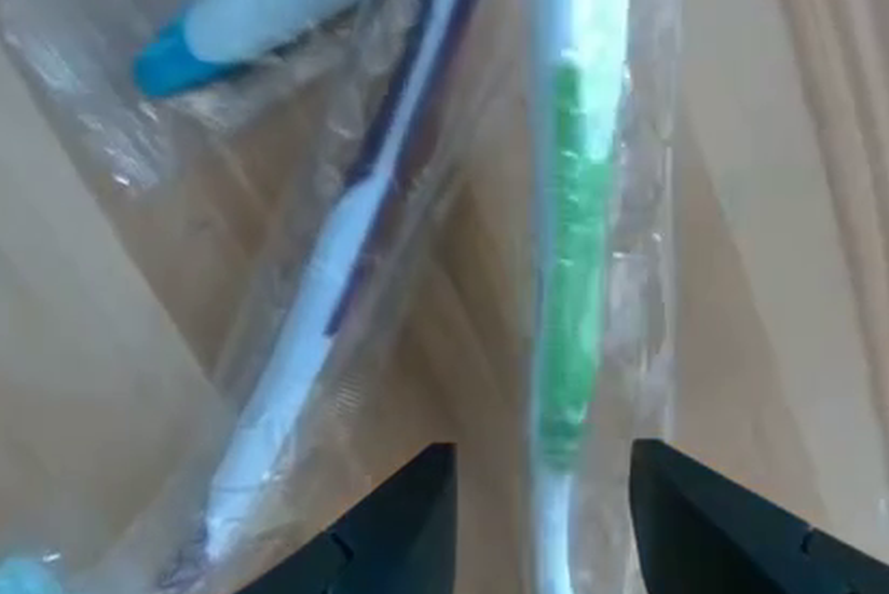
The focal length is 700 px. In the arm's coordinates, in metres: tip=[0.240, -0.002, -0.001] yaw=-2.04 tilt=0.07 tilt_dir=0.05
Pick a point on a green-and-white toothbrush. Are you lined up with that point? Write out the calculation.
Green-and-white toothbrush: pixel (587, 197)
Spot straight below the gripper: (555, 450)
Gap right in the image: about 0.003 m
Gap up in the image: about 0.041 m
Image right, in the arm's axes = (cos(yaw), sin(yaw)) = (cos(-2.04), sin(-2.04)) = (-0.452, -0.892)
Image up, in the arm's axes = (-sin(yaw), cos(yaw)) = (0.892, -0.452)
Move = gap right * image right + gap up * image up = 0.003 * (-0.452, -0.892) + 0.041 * (0.892, -0.452) = (0.035, -0.021) m
Goal = tip + move = (0.240, -0.002) + (0.035, -0.021) = (0.275, -0.023) m
Length of the move = sqrt(0.035^2 + (-0.021)^2) = 0.041 m
Lined up (within 0.02 m)? 0.041 >= 0.02, so no
